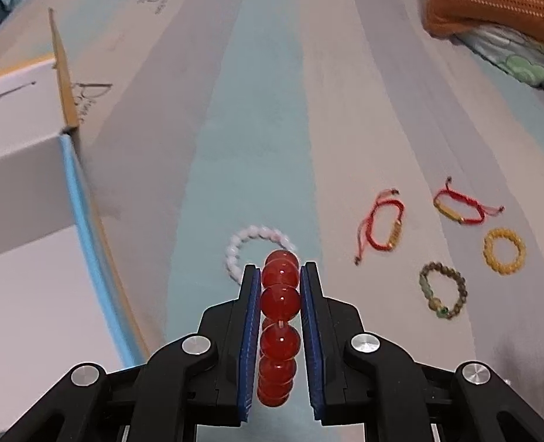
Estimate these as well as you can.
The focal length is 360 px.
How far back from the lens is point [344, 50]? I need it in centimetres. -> The depth is 65.2 cm.
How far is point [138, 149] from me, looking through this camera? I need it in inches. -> 17.2 in from the camera.
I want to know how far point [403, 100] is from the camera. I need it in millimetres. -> The camera is 559 mm from point [403, 100].
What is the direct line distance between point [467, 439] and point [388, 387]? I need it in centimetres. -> It's about 2.0 cm.
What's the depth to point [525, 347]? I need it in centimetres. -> 30.1 cm or so.
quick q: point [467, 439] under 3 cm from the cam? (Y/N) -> N
